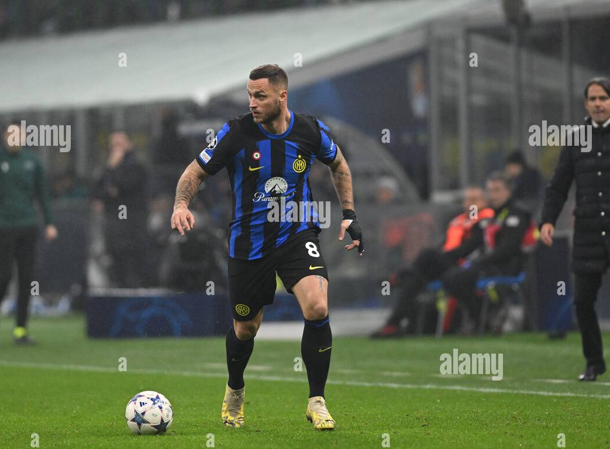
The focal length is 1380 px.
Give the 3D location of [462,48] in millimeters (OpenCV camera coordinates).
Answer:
(2377, -2660, 20839)

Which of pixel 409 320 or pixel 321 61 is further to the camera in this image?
pixel 321 61

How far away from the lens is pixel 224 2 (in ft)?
89.3

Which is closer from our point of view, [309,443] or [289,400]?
[309,443]

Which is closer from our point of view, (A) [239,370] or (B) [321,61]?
(A) [239,370]

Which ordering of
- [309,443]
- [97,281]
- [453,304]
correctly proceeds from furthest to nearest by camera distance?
[97,281]
[453,304]
[309,443]

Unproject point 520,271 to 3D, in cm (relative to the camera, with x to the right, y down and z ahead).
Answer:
(236, 52, 1512)

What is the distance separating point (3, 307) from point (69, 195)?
97.8 inches

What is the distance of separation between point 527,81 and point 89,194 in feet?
22.6

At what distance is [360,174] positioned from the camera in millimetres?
20467

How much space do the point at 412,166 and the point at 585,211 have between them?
12200mm

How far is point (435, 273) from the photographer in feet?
49.6

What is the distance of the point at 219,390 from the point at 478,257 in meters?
5.59

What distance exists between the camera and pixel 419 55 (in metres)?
22.3

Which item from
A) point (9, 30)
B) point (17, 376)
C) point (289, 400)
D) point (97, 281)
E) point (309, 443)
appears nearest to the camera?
point (309, 443)

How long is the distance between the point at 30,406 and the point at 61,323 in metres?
8.75

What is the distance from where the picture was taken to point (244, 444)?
24.1 ft

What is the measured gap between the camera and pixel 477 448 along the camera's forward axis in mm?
7167

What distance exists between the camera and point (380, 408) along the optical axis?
9.00m

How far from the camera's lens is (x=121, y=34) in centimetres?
2754

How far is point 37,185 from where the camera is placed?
49.0 ft

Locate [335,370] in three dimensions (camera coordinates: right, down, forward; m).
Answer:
(0.26, 1.26, 11.91)

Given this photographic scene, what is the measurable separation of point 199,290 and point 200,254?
2.10 ft
